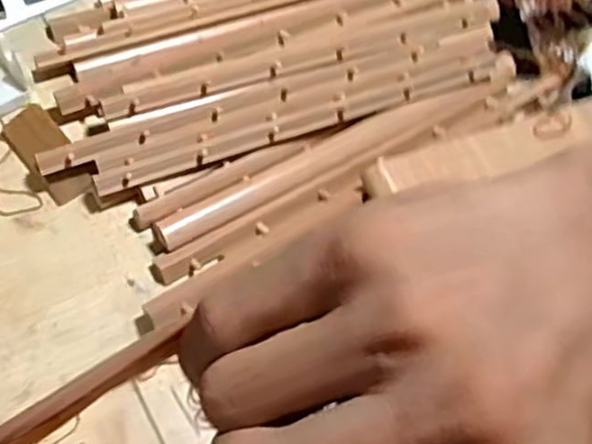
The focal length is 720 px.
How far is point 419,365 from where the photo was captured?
0.142 m

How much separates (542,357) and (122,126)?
806 millimetres

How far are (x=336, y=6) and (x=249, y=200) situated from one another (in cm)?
36.6

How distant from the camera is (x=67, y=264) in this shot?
0.846 metres

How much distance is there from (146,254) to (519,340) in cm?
74.9

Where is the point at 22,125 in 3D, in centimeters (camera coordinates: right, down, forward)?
(-36.9, -13.0, 92.1)

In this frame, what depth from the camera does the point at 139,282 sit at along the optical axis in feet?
2.764

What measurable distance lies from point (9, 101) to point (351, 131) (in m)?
0.465

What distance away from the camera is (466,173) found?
963mm

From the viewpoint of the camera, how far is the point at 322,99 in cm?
97.9

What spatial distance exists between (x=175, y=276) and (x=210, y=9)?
0.426 metres

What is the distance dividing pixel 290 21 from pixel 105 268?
1.537 feet

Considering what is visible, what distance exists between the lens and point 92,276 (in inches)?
33.14

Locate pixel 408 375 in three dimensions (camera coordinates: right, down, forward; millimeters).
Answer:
(20, 29, 143)

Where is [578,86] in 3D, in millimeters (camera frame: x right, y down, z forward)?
(377, -185, 1078)

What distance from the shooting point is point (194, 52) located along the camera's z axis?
40.05 inches

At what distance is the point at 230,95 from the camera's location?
37.30 inches

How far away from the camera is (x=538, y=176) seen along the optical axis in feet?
0.626
